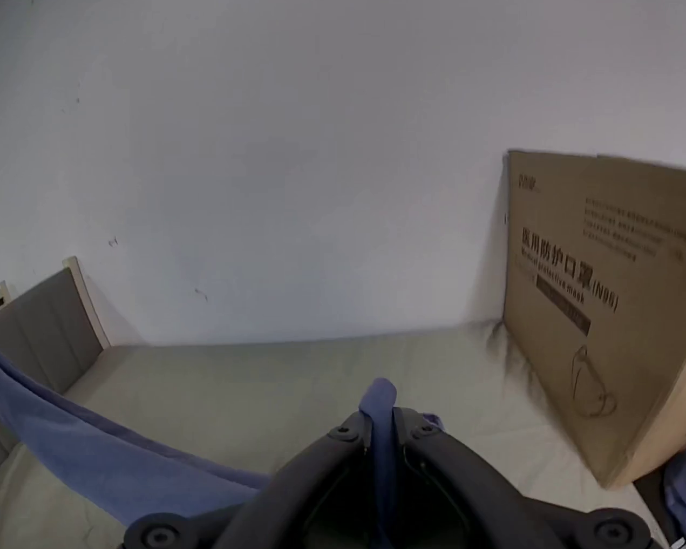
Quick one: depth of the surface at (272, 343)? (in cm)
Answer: Depth: 91.4cm.
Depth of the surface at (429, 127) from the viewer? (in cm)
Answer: 68.1cm or so.
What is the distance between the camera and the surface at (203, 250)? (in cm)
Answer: The camera is 86.8cm from the surface at (203, 250).
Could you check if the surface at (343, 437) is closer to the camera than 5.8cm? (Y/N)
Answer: N.
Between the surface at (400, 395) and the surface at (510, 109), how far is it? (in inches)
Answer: roughly 29.6in
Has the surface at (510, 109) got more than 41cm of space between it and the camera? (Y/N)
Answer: Y.
